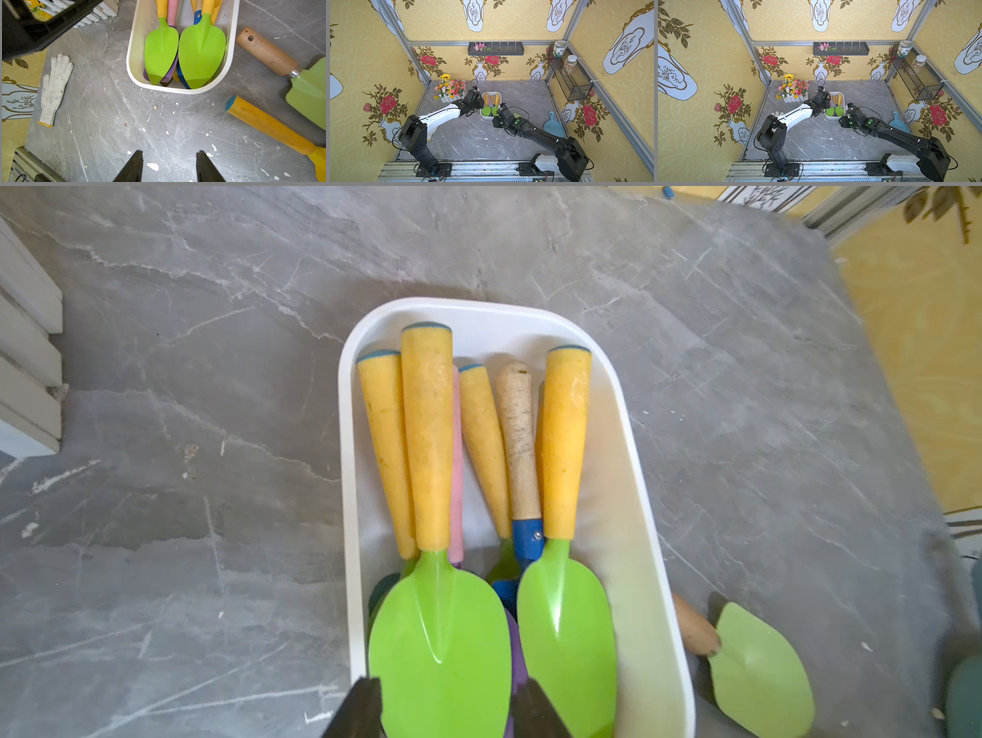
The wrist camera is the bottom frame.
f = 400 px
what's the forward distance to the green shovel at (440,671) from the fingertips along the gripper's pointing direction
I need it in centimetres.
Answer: 7.3 cm
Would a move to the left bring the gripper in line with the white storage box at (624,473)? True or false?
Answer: false
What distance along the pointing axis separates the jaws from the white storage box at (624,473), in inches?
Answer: 5.7 in
